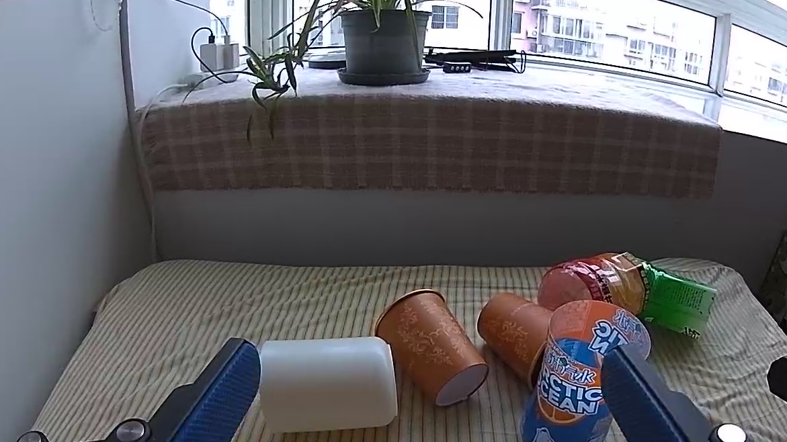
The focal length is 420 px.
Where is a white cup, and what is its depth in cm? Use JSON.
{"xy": [314, 383], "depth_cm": 26.4}
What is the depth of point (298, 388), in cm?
26.0
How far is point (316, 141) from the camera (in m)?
0.537
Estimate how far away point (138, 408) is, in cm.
27.6
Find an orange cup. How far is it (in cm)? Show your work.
Location: (426, 338)
Edge pixels: (398, 299), (467, 397)
Apparent size = sqrt((467 - 398)^2 + (397 - 299)^2) = 120 px
Actual size: about 10.0 cm
Depth = focal length * actual size / apparent size = 420 * 10.0 / 120 = 35.0 cm
